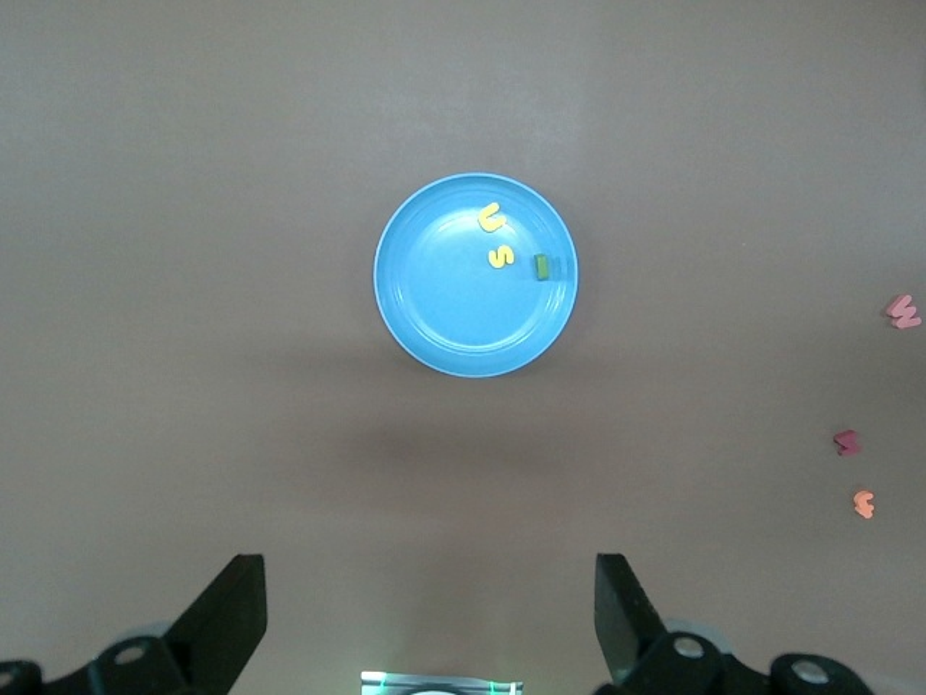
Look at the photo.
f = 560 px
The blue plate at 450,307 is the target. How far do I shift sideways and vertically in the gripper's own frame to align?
left: 7 millimeters, up: 73 millimeters
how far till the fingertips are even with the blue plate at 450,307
407 millimeters
